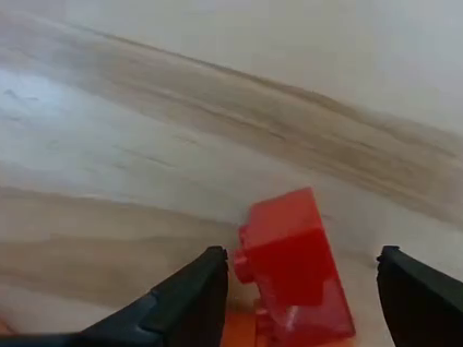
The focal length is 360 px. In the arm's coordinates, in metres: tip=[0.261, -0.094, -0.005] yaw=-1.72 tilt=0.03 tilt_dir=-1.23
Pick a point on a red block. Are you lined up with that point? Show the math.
Red block: at (284, 260)
Where the gripper would land: (304, 261)
Error right in the picture ≈ -0.006 m
Error up in the picture ≈ 0.009 m
Picture right, in the arm's axes = (cos(yaw), sin(yaw)) = (cos(-1.72), sin(-1.72)) = (-0.149, -0.989)
Picture up, in the arm's axes = (-sin(yaw), cos(yaw)) = (0.989, -0.149)
Move = error right · picture right + error up · picture up = -0.006 · (-0.149, -0.989) + 0.009 · (0.989, -0.149) = (0.010, 0.005) m
Goal = tip + move = (0.261, -0.094) + (0.010, 0.005) = (0.271, -0.089) m
Distance to move = √(0.010² + 0.005²) = 0.011 m
Lined up (within 0.02 m)? 0.011 < 0.02, so yes
